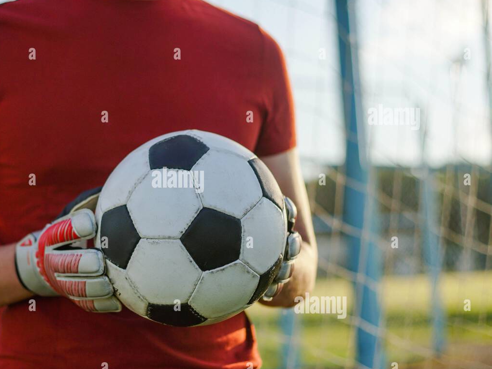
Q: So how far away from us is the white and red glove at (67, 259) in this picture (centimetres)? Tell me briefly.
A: Estimated at 106.7 cm.
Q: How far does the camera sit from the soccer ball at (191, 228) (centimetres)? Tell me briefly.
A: Its depth is about 104.7 cm.
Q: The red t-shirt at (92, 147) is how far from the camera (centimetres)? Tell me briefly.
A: Approximately 116.9 cm.
